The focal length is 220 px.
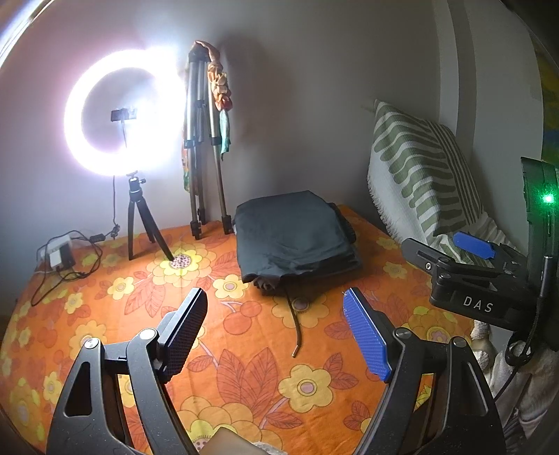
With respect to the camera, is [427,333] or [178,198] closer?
[427,333]

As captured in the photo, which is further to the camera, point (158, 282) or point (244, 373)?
point (158, 282)

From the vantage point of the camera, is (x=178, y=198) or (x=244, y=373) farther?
(x=178, y=198)

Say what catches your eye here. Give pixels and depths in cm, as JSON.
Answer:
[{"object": "small black tripod", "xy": [136, 190], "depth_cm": 36.9}]

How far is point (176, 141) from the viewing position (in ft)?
1.51

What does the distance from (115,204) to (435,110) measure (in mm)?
1290

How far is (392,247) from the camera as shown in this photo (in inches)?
19.92

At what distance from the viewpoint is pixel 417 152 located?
504 mm

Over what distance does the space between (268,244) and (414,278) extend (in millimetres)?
330

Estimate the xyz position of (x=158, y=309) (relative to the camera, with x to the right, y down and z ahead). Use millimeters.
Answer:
(-206, 137, 317)

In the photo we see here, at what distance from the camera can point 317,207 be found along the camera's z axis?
483 mm

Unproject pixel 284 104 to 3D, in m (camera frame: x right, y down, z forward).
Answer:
(0.025, -0.341, 0.506)

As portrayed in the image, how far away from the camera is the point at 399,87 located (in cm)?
57.1

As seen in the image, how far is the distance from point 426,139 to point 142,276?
2.977 ft

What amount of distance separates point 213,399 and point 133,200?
15.32 inches

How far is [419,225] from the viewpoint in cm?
51.5

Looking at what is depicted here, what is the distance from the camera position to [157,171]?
1.575 feet

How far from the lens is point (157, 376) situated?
5.0 centimetres
